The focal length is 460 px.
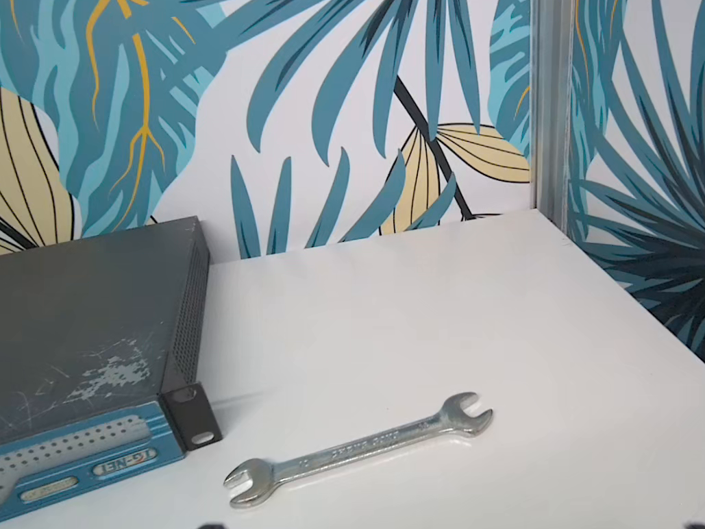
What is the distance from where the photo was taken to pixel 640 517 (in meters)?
0.191

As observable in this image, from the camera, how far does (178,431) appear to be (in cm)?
29.1

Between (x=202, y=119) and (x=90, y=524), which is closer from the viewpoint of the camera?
(x=90, y=524)

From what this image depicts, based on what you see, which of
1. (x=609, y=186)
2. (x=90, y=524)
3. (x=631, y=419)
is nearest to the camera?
(x=631, y=419)

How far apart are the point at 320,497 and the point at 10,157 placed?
44.7 cm

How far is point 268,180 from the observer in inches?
20.93

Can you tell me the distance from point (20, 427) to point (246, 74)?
33.8 cm

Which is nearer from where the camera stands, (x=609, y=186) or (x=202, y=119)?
(x=609, y=186)

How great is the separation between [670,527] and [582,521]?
40mm

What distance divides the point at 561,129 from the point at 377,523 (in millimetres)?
436

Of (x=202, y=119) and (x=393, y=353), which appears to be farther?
(x=202, y=119)

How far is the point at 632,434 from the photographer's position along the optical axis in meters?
0.230

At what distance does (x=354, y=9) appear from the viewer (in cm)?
47.4

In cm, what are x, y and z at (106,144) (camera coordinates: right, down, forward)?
(-22.8, -10.7, 51.1)

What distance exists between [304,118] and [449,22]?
0.177m

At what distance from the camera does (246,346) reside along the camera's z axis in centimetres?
38.6

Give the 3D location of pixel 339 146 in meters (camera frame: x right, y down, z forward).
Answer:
(-0.009, -0.119, 0.522)

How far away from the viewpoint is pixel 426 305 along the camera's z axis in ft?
1.263

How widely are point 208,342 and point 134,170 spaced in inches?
8.38

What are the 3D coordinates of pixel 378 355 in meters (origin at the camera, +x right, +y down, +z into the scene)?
(0.021, 0.063, 0.340)

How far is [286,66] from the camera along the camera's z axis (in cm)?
49.1

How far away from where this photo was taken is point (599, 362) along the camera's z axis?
0.283m

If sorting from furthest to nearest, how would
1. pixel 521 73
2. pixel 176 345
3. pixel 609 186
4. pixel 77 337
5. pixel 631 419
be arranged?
pixel 521 73
pixel 609 186
pixel 77 337
pixel 176 345
pixel 631 419
